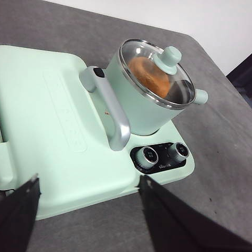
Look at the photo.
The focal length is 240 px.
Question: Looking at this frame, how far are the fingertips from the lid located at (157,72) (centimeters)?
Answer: Close to 33.0 cm.

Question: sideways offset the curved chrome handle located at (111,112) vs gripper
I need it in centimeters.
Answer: From here, 2.8 cm to the right.

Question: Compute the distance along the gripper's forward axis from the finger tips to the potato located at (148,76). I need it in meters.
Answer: 0.312 m ahead.

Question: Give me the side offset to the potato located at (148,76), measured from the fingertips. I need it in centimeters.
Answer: That's 9.9 cm to the right.

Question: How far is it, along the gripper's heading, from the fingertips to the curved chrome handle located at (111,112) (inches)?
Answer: Roughly 8.5 in.

